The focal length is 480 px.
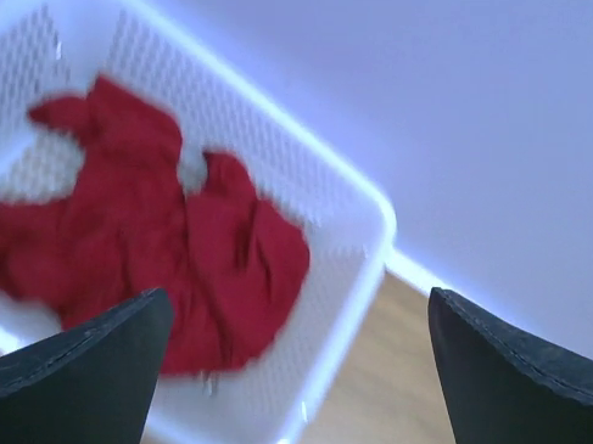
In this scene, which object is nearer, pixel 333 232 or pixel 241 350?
pixel 241 350

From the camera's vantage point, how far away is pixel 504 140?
364mm

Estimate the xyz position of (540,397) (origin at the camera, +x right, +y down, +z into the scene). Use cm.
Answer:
(4.0, 2.9, 7.5)

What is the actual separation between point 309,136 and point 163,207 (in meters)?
0.15

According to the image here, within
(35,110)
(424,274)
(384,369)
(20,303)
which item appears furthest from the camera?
(424,274)

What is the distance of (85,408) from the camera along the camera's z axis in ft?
0.32

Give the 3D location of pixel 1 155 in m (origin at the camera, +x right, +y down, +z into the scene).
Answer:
(-0.254, -0.057, 0.422)

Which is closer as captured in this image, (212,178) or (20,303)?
(20,303)

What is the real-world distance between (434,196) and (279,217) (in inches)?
6.04

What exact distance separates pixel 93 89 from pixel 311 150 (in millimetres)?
216

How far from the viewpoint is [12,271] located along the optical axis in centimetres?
37.9

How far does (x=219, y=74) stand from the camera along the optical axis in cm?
42.3

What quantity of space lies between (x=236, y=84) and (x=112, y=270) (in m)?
0.19

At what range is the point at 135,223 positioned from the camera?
1.436ft

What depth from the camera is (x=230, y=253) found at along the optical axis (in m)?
0.45

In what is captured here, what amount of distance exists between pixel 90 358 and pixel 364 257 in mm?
341

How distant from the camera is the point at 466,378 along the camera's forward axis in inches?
4.47

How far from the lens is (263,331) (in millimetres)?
431

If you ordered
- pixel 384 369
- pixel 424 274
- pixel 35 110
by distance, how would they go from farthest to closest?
pixel 424 274 > pixel 384 369 > pixel 35 110

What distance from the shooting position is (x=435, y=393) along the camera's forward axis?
0.51 meters

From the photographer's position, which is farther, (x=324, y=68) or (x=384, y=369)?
(x=384, y=369)

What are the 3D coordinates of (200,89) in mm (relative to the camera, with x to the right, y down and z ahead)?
(-86, -118, 436)

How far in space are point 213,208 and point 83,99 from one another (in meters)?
0.16
